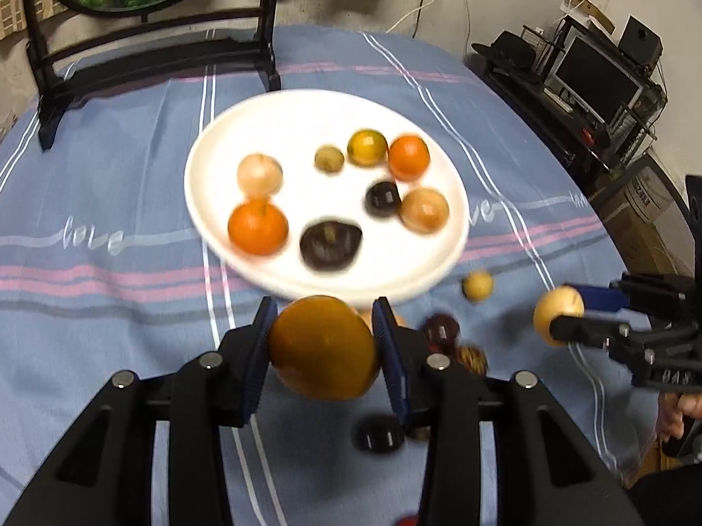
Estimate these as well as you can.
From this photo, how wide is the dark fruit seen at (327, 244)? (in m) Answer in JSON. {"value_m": 0.044}
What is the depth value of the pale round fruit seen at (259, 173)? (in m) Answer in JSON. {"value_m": 0.244}
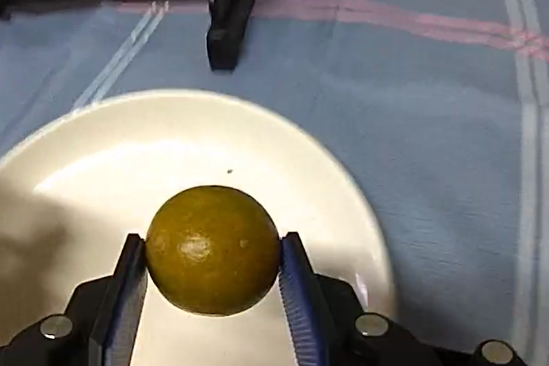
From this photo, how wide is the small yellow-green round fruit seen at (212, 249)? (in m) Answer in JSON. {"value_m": 0.036}
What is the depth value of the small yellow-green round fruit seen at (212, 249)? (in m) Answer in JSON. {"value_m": 0.104}
